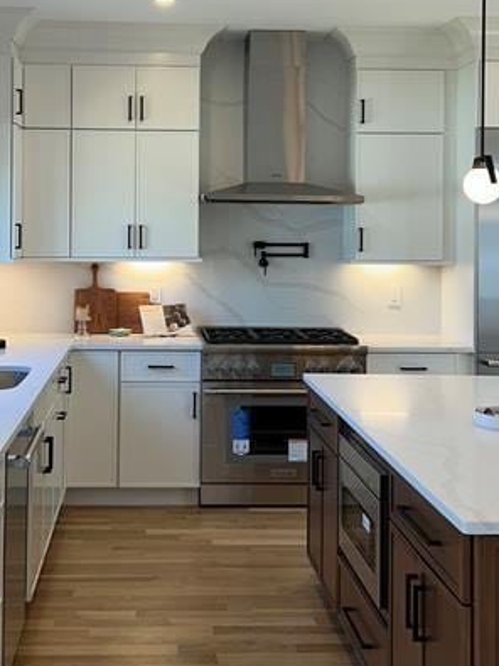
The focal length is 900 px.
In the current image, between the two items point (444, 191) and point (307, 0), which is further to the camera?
point (444, 191)

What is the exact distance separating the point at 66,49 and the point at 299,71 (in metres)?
1.34

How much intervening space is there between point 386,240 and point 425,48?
1.12m

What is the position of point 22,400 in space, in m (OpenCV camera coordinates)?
(-0.80, 0.24, 3.17)

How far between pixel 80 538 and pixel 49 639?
112 cm

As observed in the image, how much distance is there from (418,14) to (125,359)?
2.41 meters

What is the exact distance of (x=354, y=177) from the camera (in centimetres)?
520

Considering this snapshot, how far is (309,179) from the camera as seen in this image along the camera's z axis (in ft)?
17.9

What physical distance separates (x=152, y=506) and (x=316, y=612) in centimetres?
155

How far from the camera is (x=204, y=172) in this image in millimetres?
5379

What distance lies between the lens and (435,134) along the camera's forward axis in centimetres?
519

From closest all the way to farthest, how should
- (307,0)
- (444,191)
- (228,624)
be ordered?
(228,624) → (307,0) → (444,191)

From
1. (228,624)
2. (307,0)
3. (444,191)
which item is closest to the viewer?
(228,624)

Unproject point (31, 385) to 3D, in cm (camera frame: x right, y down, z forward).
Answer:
(-84, 20, 348)

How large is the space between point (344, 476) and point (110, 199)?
2.38m

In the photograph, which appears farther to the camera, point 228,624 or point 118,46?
point 118,46

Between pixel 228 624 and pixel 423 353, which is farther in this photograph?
pixel 423 353

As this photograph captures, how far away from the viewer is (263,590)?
399 cm

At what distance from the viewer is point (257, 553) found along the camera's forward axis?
4.44 metres

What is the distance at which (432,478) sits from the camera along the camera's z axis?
232cm

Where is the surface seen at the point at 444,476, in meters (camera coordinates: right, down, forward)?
(0.48, 0.35, 2.34)

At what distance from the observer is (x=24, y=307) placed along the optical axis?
533 cm

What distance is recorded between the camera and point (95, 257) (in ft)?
16.6
